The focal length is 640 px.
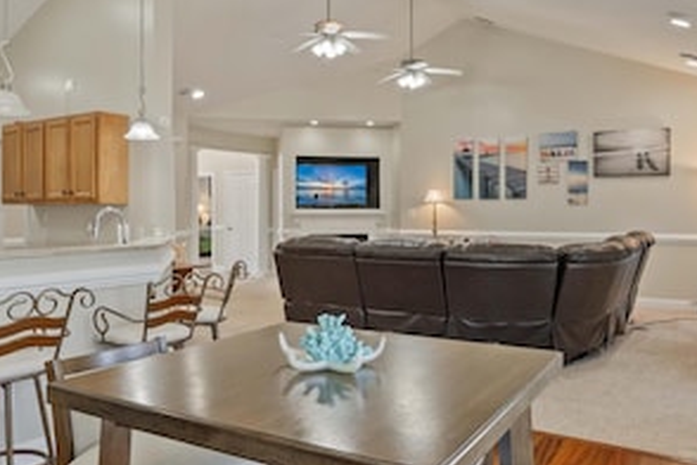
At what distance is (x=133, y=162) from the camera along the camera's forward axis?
5200 mm

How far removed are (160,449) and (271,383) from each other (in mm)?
495

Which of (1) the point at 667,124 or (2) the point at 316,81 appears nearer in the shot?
(1) the point at 667,124

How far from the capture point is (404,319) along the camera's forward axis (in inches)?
214

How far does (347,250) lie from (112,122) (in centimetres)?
218

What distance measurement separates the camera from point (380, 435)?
1.19 m

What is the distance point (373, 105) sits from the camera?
10.0m

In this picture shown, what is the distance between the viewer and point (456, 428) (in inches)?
48.7

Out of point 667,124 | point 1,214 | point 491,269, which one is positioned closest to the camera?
point 491,269

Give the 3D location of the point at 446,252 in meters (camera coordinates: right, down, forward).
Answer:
(0.76, 0.15, 5.06)

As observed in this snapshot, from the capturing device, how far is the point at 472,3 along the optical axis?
7.65 m

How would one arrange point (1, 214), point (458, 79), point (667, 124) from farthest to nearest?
point (458, 79) > point (667, 124) > point (1, 214)

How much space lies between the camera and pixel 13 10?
5.74 meters

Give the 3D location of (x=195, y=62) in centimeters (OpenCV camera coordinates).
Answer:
(-184, -203, 763)

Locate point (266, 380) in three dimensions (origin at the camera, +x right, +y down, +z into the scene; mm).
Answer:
(-200, 359, 1568)

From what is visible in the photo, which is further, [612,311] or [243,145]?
[243,145]

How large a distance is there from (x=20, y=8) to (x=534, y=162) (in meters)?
6.51

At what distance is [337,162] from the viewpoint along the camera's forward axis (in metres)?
10.5

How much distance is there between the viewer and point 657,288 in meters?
8.18

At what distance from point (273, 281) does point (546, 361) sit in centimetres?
882

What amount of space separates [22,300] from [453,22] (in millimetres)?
7866

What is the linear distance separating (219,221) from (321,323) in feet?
33.3

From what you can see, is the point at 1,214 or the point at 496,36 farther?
the point at 496,36
